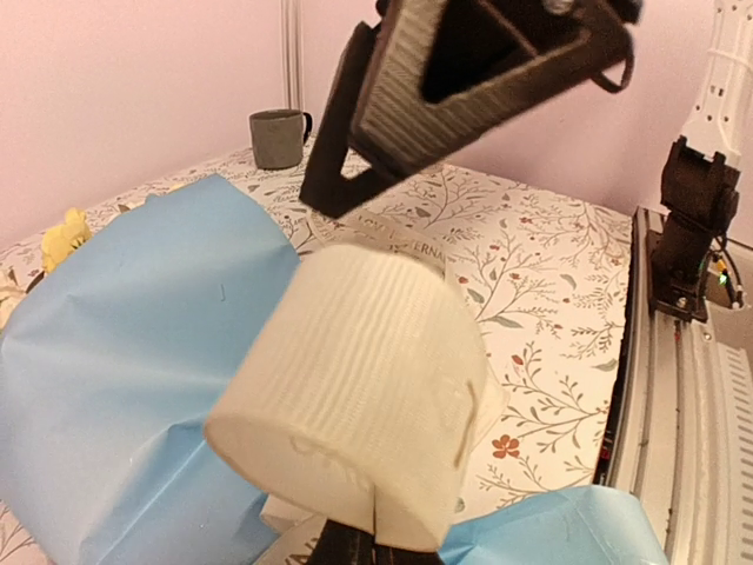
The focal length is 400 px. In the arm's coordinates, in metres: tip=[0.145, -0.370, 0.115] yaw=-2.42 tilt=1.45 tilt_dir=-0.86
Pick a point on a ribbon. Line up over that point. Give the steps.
Ribbon: at (353, 401)
Spot straight below the gripper: (374, 479)
Offset right in the image: about -0.006 m
Offset up in the image: about -0.011 m, after correcting for the viewing angle (in raw pixels, the point is above the landing spot)
Image right, in the arm's axes = (cos(yaw), sin(yaw)) = (cos(-2.42), sin(-2.42)) = (-0.751, -0.661)
Image up, in the arm's axes = (-sin(yaw), cos(yaw)) = (0.661, -0.751)
Move = offset right * image right + offset up * image up = -0.006 * (-0.751, -0.661) + (-0.011) * (0.661, -0.751) = (-0.003, 0.012) m
New position = tip + move = (0.145, -0.370) + (-0.003, 0.012) = (0.142, -0.358) m
Distance to move = sqrt((-0.003)^2 + 0.012^2) = 0.012 m
Lined up to begin with (within 0.02 m)? 0.012 < 0.02, so yes
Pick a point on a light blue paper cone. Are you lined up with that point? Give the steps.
Light blue paper cone: at (130, 343)
Spot straight below the gripper: (374, 479)
Offset right in the image: about -0.102 m
Offset up in the image: about 0.057 m
Image right, in the arm's axes = (cos(yaw), sin(yaw)) = (cos(-2.42), sin(-2.42)) = (-0.751, -0.661)
Image up, in the arm's axes = (-sin(yaw), cos(yaw)) = (0.661, -0.751)
Move = offset right * image right + offset up * image up = -0.102 * (-0.751, -0.661) + 0.057 * (0.661, -0.751) = (0.114, 0.025) m
New position = tip + move = (0.145, -0.370) + (0.114, 0.025) = (0.259, -0.345) m
Distance to move = sqrt(0.114^2 + 0.025^2) = 0.117 m
Lined up (within 0.02 m)? 0.117 >= 0.02, so no
